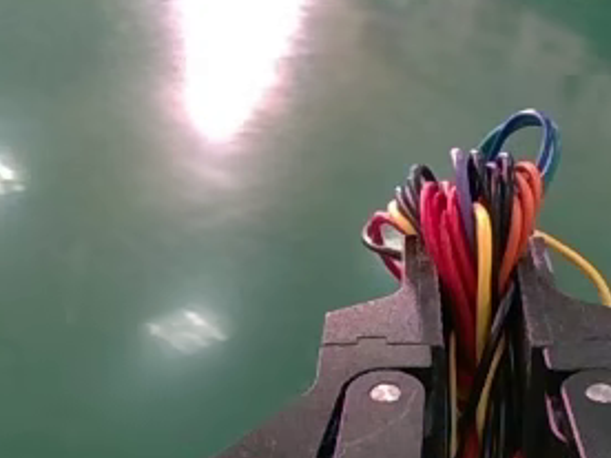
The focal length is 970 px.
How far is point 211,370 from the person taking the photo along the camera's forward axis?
2089 mm

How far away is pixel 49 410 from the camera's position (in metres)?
1.90

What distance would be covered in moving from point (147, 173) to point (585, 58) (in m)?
2.50

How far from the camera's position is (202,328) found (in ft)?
7.21

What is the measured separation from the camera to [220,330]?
7.221 ft

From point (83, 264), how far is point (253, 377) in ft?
1.68

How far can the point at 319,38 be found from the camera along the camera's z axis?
12.606ft

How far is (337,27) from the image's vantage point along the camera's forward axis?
4011mm

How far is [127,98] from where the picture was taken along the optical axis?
10.044ft

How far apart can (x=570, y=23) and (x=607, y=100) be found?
37.16 inches

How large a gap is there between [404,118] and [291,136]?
505mm

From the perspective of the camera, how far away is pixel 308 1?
13.652 ft

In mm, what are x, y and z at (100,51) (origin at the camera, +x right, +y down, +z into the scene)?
(-662, -583, 3302)

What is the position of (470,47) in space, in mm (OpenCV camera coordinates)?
(728, -791, 4186)

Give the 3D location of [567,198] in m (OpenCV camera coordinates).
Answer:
(0.883, -0.104, 3.165)

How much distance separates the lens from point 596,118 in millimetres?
3834
